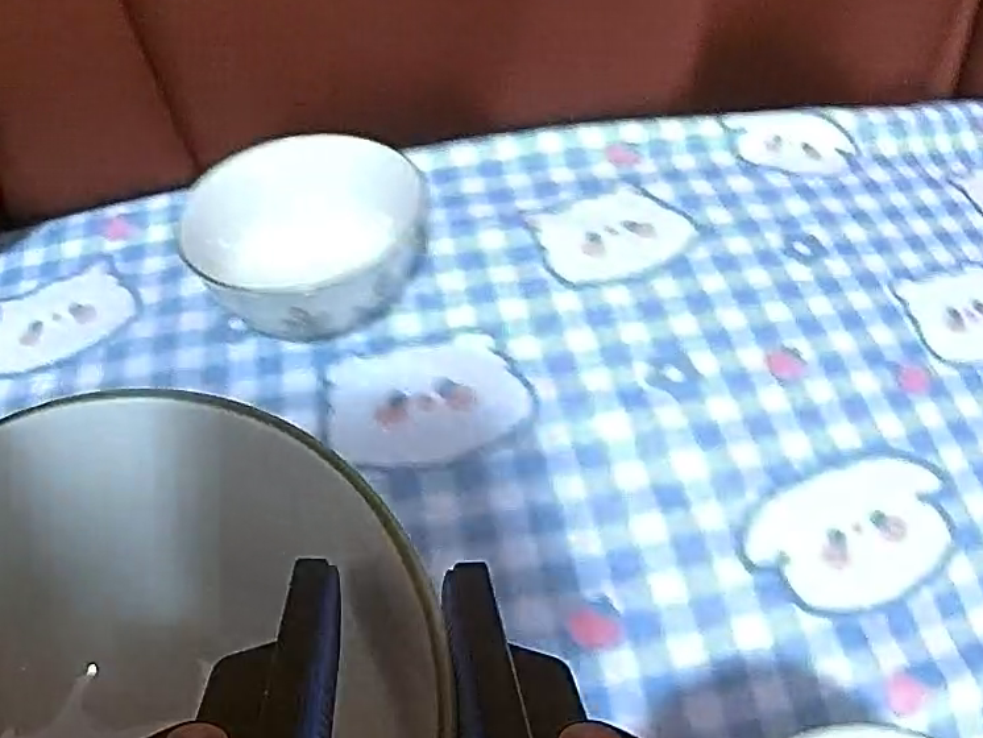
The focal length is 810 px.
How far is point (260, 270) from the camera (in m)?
0.425
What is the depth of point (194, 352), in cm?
43.4
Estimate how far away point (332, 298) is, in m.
0.365
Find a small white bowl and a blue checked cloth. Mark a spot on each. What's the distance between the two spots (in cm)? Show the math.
Small white bowl: at (306, 232), depth ≈ 43.8 cm
Blue checked cloth: at (942, 422), depth ≈ 35.3 cm
Gap across the image ≈ 35.1 cm
Depth gap = 43.8 - 35.3 = 8.5 cm
Total distance = sqrt(gap across the image^2 + depth gap^2) = sqrt(35.1^2 + 8.5^2) = 36.1 cm
